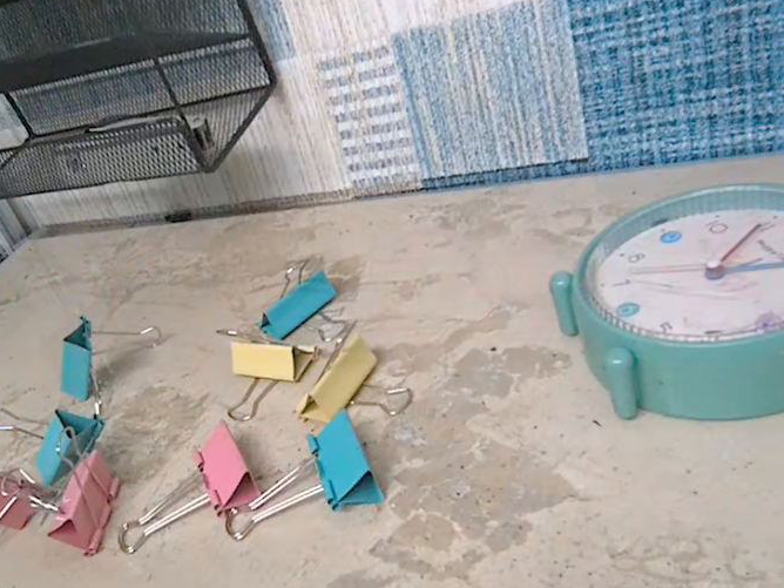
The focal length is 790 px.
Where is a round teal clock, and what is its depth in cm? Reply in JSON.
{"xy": [716, 298], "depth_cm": 35.6}
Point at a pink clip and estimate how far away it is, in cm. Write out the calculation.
Position in the image: (89, 494)
Opposite edges: (71, 543), (105, 461)
Apparent span = √((105 − 71)² + (543 − 461)²) = 89 px
Physical span ≈ 4.9 cm
Depth = focal length × physical span ÷ apparent span = 790 × 4.9 ÷ 89 = 43.5 cm
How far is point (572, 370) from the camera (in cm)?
40.8
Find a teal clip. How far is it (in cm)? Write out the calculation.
Position in the image: (317, 289)
Opposite edges: (264, 333), (330, 280)
Apparent span = √((330 − 264)² + (333 − 280)²) = 85 px
Physical span ≈ 5.6 cm
Depth = focal length × physical span ÷ apparent span = 790 × 5.6 ÷ 85 = 52.0 cm
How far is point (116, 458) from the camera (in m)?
0.497
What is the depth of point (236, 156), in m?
0.730
